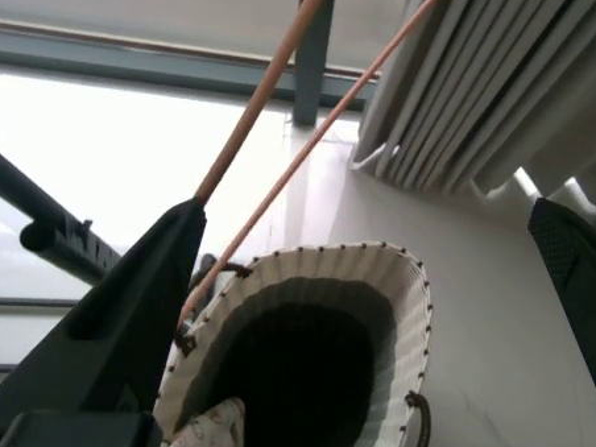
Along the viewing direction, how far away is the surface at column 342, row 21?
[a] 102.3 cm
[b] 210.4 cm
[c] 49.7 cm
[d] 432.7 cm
[a]
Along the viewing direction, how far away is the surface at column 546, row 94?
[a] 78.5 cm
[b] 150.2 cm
[a]
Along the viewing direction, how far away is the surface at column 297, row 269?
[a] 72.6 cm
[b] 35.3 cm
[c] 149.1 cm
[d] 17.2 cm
[a]
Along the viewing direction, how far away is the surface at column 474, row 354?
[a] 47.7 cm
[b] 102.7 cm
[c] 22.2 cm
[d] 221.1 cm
[b]
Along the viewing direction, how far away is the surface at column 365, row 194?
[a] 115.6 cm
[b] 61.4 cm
[a]
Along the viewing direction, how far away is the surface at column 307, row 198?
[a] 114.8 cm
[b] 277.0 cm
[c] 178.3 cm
[a]
